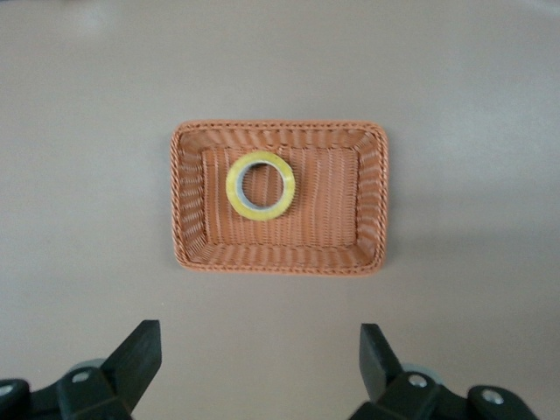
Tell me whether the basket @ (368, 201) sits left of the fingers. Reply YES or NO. NO.
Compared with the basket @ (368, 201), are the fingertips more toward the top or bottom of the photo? Bottom.
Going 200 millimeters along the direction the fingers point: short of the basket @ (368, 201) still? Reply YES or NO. YES.
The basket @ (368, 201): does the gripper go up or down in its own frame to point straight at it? Up.
